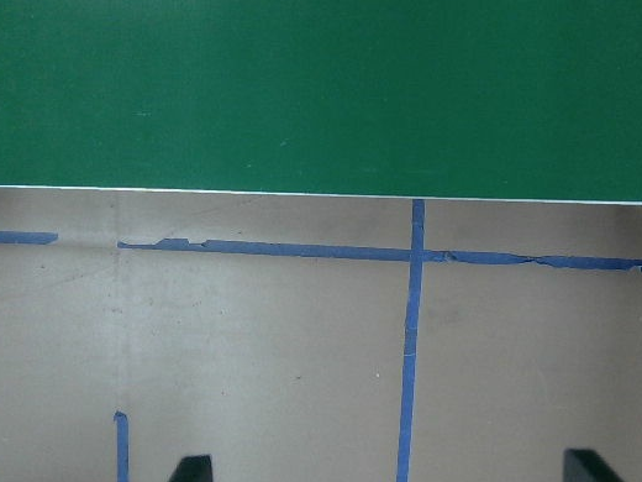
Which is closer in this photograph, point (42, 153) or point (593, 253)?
point (42, 153)

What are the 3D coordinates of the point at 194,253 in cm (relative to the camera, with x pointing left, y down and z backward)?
(10.4, 1.1, -47.6)

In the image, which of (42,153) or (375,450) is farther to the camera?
(375,450)

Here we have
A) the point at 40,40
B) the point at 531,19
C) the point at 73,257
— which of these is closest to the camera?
the point at 531,19

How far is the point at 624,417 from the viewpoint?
1.530 feet

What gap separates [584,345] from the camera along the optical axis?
46.2 centimetres

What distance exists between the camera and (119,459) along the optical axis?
1.642 ft

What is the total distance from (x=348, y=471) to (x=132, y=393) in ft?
0.648

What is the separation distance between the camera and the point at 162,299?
1.581ft

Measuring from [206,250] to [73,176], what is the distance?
4.61 inches

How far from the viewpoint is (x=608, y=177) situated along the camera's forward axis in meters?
0.377

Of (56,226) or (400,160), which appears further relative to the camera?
(56,226)

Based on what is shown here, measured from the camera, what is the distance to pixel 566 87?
0.376 meters

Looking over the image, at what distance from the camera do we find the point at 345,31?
1.258 feet

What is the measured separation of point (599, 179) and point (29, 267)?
44.8 cm

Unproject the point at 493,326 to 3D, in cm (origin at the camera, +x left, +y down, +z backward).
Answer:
(-14.2, 7.1, -46.6)

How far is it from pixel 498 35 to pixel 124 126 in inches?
10.15

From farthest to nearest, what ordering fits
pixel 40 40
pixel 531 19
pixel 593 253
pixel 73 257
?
pixel 73 257 → pixel 593 253 → pixel 40 40 → pixel 531 19

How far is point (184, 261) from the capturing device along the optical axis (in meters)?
0.477

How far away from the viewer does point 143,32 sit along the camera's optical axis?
39.3 cm

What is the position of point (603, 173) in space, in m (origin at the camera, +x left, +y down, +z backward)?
(-0.188, -0.045, -0.377)

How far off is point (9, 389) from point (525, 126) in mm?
471

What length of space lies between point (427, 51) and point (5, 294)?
39.4 cm
